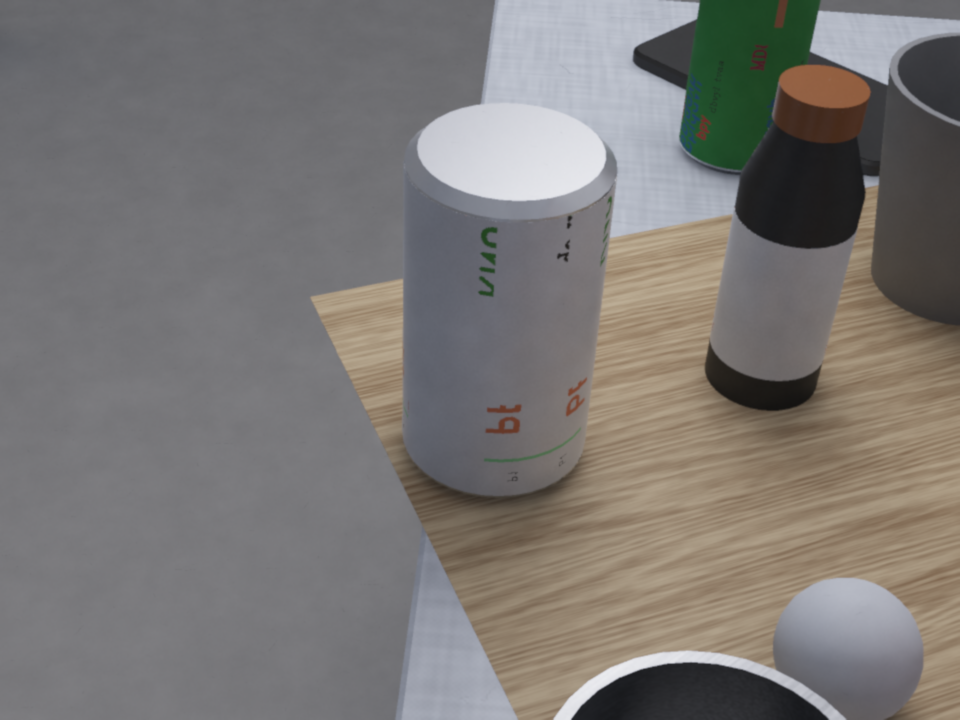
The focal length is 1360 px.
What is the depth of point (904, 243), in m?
0.55
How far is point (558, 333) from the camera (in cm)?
42.8
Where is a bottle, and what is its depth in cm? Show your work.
Position in the image: (790, 242)
Opposite edges: (747, 407), (832, 67)
Apparent size = √((832 - 747)² + (407 - 67)²) = 350 px
True size ≈ 13.0 cm
Depth = focal length × true size / apparent size = 1360 × 13.0 / 350 = 50.5 cm
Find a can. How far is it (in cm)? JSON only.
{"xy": [502, 294], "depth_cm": 41.3}
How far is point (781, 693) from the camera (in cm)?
30.4
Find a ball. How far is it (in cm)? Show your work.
Position in the image: (851, 647)
Opposite edges: (791, 601), (915, 689)
Apparent size = √((915 - 791)² + (689 - 601)²) = 152 px
True size ≈ 4.1 cm
Depth = focal length × true size / apparent size = 1360 × 4.1 / 152 = 36.7 cm
